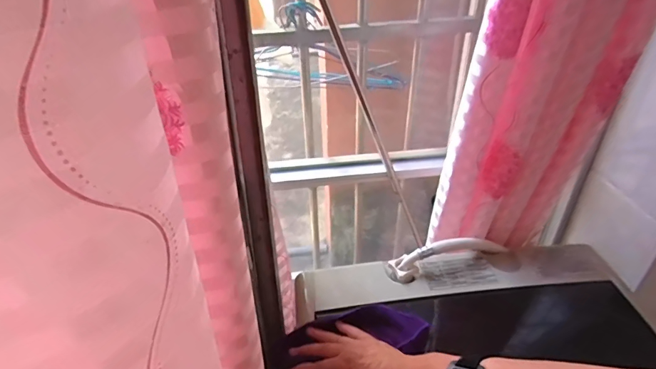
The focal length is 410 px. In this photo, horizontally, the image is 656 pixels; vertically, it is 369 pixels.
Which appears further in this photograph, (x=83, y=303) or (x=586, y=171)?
(x=586, y=171)

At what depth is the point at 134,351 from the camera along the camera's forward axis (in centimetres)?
17.8

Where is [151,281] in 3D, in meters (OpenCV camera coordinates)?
(-0.076, 0.042, 0.177)

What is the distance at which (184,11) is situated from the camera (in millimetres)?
242

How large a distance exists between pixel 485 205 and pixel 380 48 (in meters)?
0.36

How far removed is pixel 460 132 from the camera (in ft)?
1.94

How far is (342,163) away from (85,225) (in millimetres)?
650

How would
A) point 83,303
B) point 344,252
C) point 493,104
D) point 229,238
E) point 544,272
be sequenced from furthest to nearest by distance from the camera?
point 344,252 > point 544,272 > point 493,104 > point 229,238 > point 83,303

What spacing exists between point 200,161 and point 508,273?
19.93 inches

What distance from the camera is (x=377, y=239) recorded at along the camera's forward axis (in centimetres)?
155.9

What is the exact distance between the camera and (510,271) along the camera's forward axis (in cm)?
61.3

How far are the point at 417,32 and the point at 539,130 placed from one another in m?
0.33

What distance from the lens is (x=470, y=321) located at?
577mm

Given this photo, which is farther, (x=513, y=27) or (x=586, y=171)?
(x=586, y=171)

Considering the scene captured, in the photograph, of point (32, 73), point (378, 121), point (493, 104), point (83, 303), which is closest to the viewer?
point (32, 73)

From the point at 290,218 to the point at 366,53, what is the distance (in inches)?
55.60

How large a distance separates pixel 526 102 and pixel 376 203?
98.5cm

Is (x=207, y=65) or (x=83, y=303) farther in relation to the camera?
(x=207, y=65)

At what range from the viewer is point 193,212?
28.8 cm

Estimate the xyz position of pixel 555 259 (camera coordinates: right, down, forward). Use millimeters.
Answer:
(348, 115, 631)

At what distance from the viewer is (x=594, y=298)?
572 mm

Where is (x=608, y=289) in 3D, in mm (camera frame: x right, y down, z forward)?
(398, 149, 584)

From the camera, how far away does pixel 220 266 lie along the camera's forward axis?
318mm
